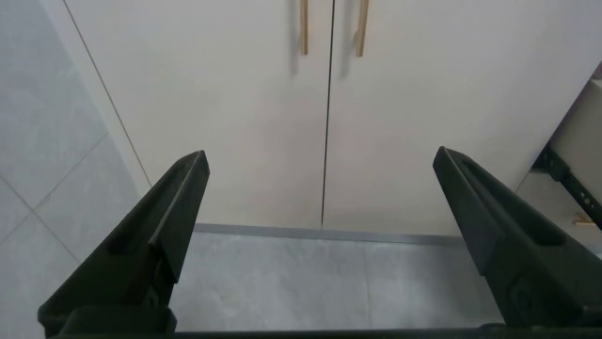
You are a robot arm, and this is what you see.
Operator: Depth reading at the spot at pixel <184, 298>?
Robot: ~758 millimeters
Operator: Compute the depth of the spot at pixel <248, 86> in camera coordinates.
Robot: ~523 millimeters
Operator: between the spot at pixel <363, 214> and the spot at pixel <242, 148> which is further from camera
Robot: the spot at pixel <363, 214>
